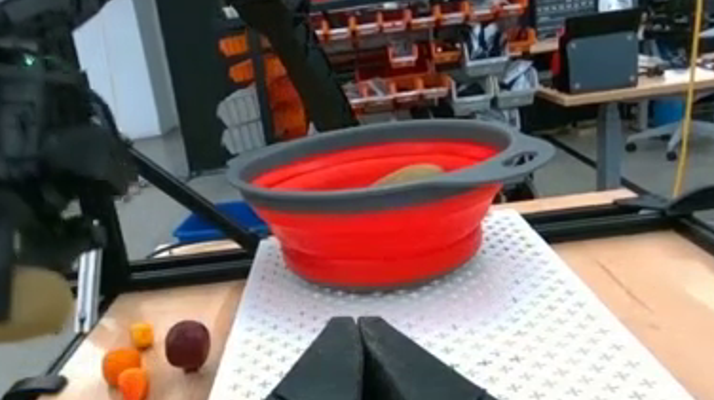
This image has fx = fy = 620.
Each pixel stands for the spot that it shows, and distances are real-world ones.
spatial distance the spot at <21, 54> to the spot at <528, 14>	239.3 cm
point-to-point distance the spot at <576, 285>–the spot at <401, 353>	32.1 cm
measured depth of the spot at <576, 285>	38.1 cm
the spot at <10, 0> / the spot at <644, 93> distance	235.8 cm
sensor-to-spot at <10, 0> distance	40.5 cm
